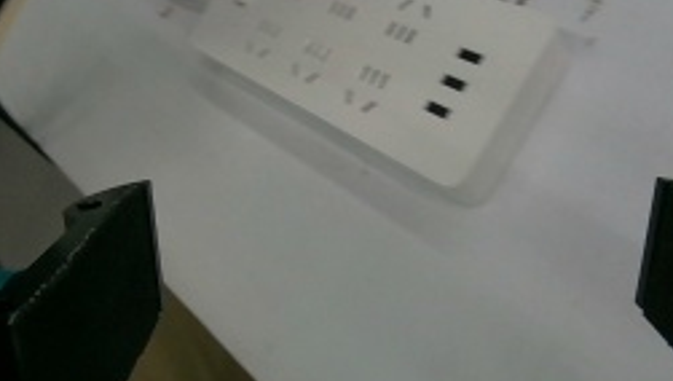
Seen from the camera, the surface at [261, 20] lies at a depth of 34 cm.
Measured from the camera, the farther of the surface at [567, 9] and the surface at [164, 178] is the surface at [164, 178].
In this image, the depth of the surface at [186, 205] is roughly 37 cm.
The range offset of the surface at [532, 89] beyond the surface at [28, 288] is 18 cm.
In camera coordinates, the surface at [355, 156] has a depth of 31 cm.
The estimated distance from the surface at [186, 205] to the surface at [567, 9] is 24 cm.
